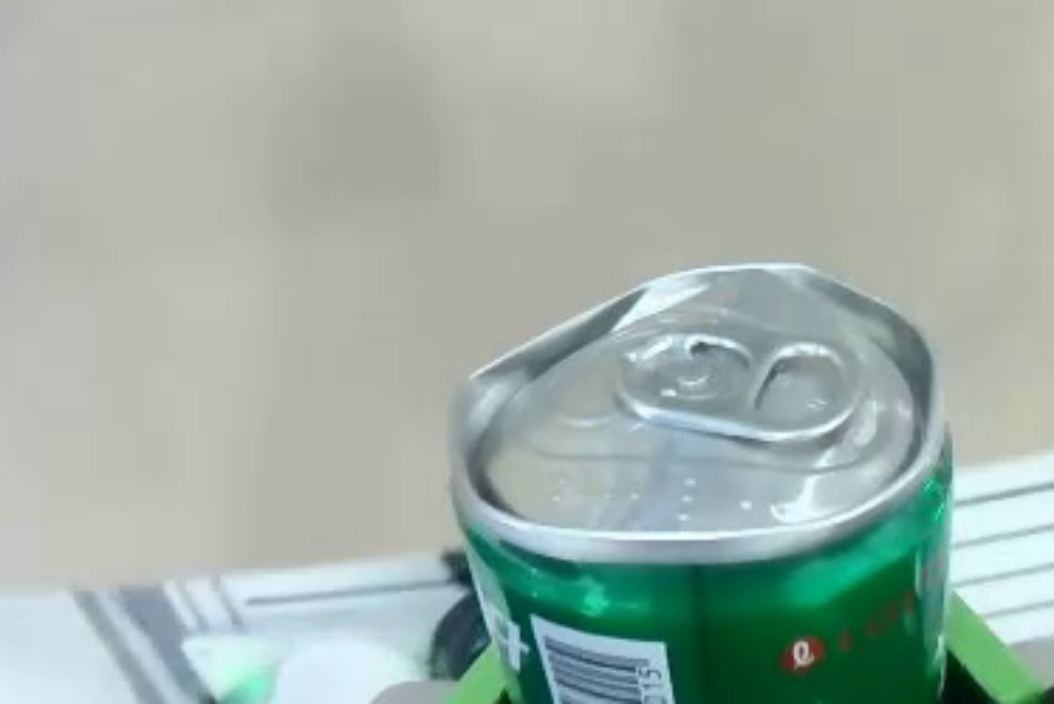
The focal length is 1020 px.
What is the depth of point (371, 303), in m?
0.354
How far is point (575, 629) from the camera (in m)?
0.088
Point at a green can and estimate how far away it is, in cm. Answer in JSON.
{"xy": [713, 620], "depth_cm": 8.4}
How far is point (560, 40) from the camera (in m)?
0.311
